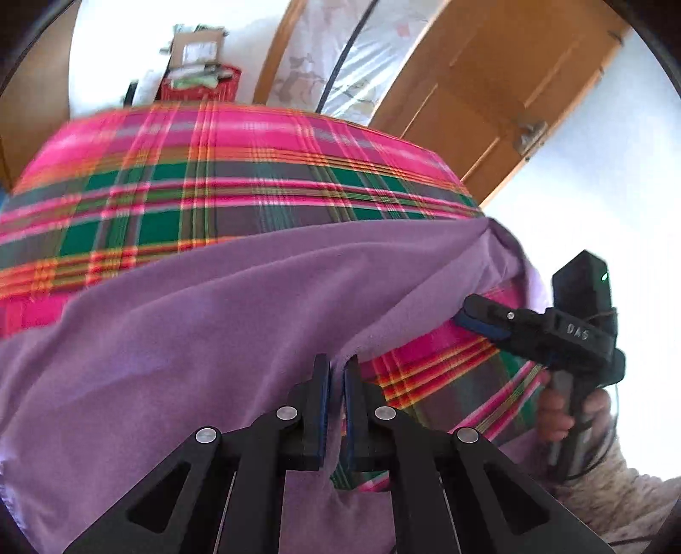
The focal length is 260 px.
Query: How far does the camera sit from pixel (330, 255)? (in mm)
Result: The distance between the lens and pixel (330, 255) is 191 mm.
Query: Please give distance of pixel (411, 114) from pixel (444, 360). (in mm)
Result: The distance from pixel (411, 114) to pixel (444, 360) is 1413 mm.
Query: For this image, determine the depth of pixel (391, 381). (in mm)
Result: Judging by eye, pixel (391, 381) is 181 mm from the camera.
Query: Depth-wise, which is further back, pixel (169, 376) or pixel (444, 360)?
Result: Of pixel (169, 376) and pixel (444, 360), the one with the larger depth is pixel (444, 360).
Query: Depth of pixel (497, 309) from the viewer? (in mm)
Result: Judging by eye, pixel (497, 309) is 179 mm from the camera.
Query: Pixel (169, 376) to pixel (391, 381), how far? (in mm)
Result: Straight-line distance, pixel (169, 376) to pixel (391, 381): 148 mm.
Query: what is distance of pixel (350, 330) to the camera
(in mm)
Result: Pixel (350, 330) is at a depth of 172 mm.
